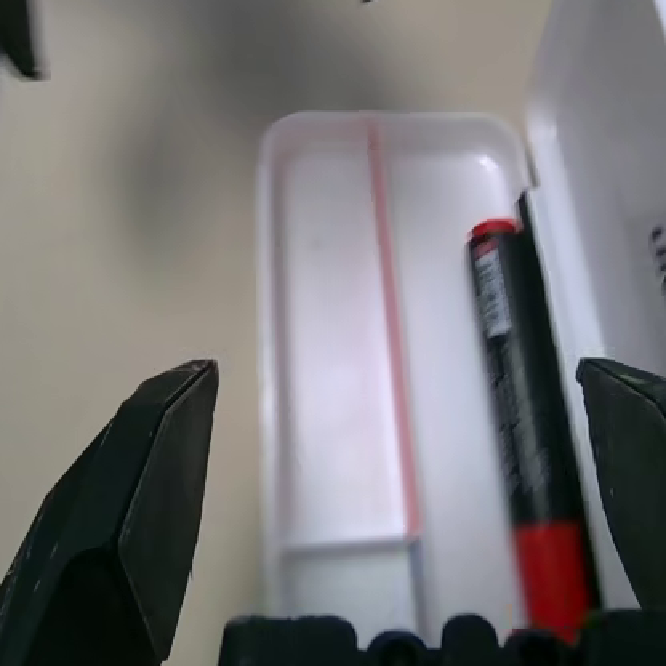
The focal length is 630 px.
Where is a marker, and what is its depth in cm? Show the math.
Location: (538, 460)
Opposite edges: (498, 435), (567, 424)
Span in the image = sqrt((567 - 498)**2 + (435 - 424)**2) = 70 px
Physical span ~ 1.9 cm
Distance = focal length * physical span / span in the image = 630 * 1.9 / 70 = 17.1 cm
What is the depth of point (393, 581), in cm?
16.5
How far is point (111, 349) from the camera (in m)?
0.185
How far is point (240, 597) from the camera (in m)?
0.165
